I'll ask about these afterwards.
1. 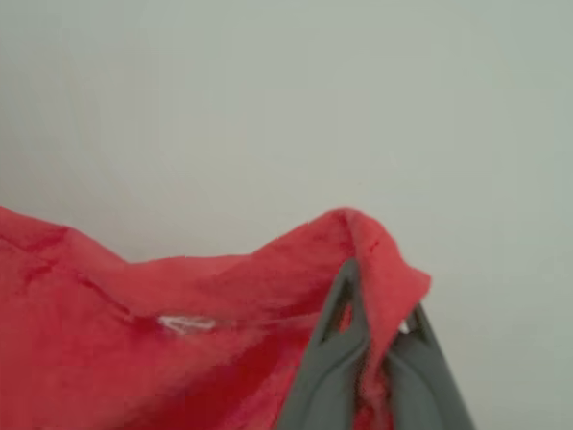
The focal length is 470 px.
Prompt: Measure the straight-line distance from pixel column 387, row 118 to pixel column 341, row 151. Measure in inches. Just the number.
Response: 1

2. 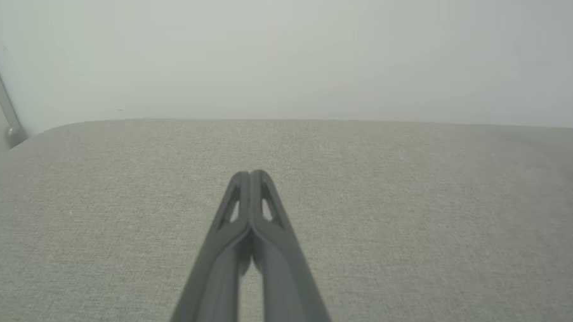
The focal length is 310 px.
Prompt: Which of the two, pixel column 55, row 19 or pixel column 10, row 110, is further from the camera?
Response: pixel column 10, row 110

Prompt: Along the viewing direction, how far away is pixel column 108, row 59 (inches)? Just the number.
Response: 26

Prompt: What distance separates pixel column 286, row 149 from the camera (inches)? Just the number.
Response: 16

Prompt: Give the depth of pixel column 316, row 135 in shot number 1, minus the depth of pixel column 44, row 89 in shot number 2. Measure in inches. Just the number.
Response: -17

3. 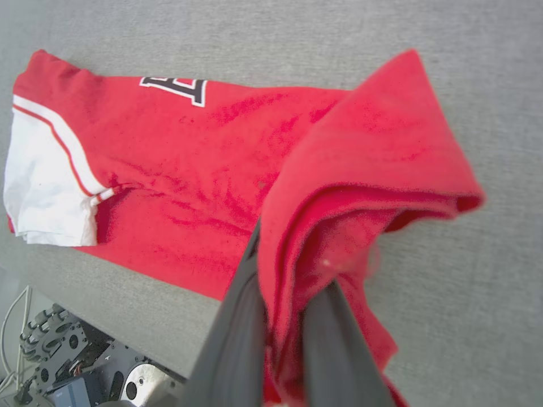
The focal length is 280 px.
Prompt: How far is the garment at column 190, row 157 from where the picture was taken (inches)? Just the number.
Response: 7

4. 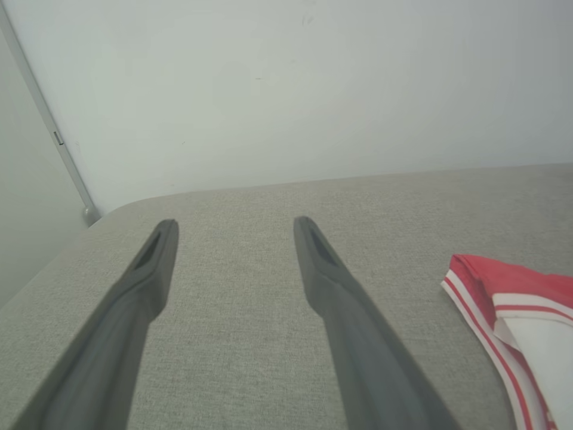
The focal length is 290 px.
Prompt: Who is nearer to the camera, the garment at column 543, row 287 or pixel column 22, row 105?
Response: garment at column 543, row 287

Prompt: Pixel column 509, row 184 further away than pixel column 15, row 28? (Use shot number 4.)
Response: No

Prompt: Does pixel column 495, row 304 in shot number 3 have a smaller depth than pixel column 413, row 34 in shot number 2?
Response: Yes

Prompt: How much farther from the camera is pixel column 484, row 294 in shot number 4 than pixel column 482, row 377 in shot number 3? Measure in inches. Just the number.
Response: 4

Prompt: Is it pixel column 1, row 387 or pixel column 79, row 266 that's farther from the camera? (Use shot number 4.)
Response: pixel column 79, row 266

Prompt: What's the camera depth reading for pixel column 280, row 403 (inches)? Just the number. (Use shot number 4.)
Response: 8

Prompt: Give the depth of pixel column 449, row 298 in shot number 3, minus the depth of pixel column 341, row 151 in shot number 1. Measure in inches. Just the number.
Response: -5

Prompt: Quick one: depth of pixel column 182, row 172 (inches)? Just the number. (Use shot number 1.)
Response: 11

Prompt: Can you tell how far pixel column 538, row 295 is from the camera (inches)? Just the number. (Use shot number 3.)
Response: 5

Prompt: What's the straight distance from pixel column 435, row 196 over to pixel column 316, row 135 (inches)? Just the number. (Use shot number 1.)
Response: 3

